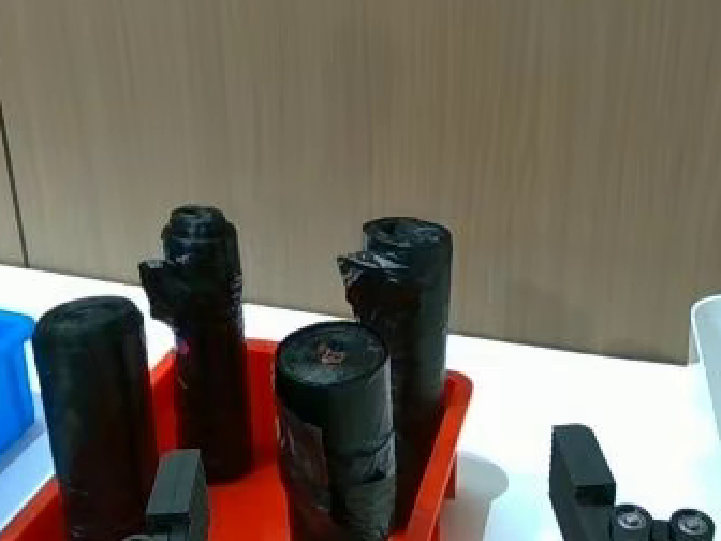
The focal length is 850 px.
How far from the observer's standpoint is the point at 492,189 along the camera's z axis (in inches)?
23.69

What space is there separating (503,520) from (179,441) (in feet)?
0.62

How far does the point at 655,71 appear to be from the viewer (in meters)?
0.53

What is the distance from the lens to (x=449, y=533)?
0.47m

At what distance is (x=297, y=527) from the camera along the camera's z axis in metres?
0.34

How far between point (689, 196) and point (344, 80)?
250 mm

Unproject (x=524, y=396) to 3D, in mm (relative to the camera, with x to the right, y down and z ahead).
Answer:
(113, 85, 588)

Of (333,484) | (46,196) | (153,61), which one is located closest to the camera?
(333,484)

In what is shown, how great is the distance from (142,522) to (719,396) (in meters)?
0.31

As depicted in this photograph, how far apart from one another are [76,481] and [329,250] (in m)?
0.34

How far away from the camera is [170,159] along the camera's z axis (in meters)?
0.68

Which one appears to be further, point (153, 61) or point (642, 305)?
point (153, 61)

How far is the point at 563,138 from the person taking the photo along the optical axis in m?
0.57

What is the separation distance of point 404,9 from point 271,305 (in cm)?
27.3

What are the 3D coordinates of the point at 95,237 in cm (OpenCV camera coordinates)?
(-23.1, -3.0, 73.7)

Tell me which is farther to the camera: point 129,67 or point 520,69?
point 129,67

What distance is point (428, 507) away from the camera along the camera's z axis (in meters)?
0.38

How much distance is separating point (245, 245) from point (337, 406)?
1.323 ft

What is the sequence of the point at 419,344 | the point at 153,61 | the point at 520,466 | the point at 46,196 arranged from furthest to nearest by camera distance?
the point at 46,196, the point at 153,61, the point at 520,466, the point at 419,344

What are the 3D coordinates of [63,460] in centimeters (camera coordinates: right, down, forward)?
(-12.3, 7.8, 35.6)

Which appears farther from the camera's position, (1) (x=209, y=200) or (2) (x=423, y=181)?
(1) (x=209, y=200)

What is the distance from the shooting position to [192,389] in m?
0.47

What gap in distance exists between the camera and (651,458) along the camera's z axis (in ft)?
1.72
